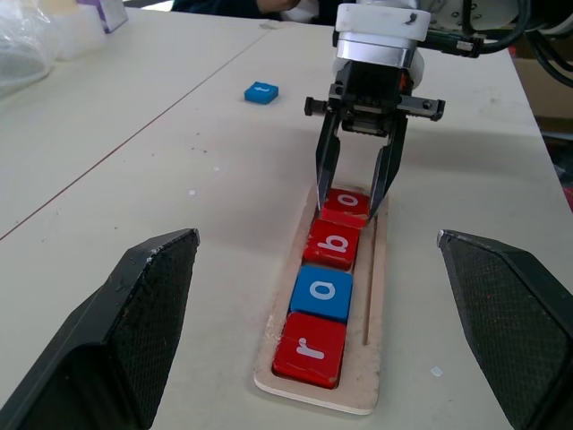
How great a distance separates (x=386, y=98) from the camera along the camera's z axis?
223mm

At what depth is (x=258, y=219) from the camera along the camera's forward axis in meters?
0.25

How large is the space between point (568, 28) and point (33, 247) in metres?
0.40

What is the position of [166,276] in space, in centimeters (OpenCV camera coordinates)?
(-2.6, 1.2, 7.8)

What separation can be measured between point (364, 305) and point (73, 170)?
0.25 m

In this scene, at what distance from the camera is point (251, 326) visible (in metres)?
0.18

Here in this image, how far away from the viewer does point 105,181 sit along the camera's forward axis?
275 mm

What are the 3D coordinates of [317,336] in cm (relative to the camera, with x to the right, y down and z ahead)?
(1.6, 5.8, 17.5)

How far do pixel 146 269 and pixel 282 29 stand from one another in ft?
2.07

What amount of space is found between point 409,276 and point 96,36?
52.7 cm

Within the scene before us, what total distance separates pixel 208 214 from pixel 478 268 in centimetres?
19.4

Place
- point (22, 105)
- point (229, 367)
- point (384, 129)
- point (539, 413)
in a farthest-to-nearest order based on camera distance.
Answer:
point (22, 105)
point (384, 129)
point (229, 367)
point (539, 413)

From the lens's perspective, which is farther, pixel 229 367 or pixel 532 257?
pixel 229 367

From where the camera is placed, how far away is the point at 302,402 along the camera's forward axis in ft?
0.52

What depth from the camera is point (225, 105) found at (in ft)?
1.24

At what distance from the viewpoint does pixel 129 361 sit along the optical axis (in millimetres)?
63

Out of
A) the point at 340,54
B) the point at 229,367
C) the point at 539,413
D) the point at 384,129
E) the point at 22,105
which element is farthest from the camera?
the point at 22,105

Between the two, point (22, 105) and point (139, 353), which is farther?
point (22, 105)

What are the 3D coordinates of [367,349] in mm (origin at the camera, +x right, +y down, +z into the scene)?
(41, 64, 174)

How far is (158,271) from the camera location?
7.4 cm

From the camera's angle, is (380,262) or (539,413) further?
(380,262)

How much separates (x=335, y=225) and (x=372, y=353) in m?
0.09

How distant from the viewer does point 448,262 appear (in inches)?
3.85
